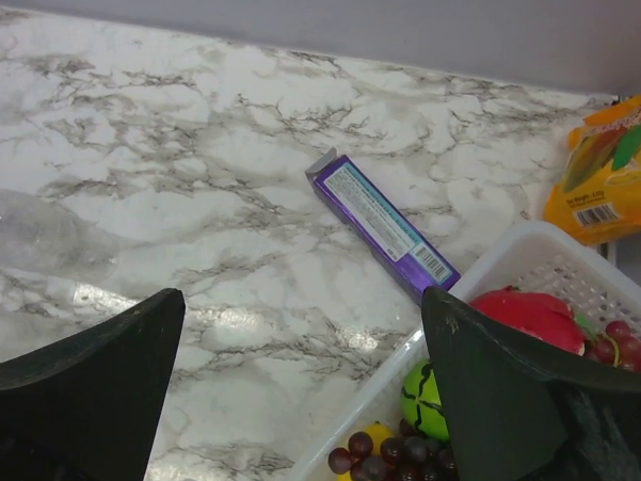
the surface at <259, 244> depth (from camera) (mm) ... 493
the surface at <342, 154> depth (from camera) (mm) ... 522
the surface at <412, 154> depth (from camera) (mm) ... 521
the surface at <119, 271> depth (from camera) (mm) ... 487
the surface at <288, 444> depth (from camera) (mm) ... 435
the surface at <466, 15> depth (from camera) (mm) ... 462
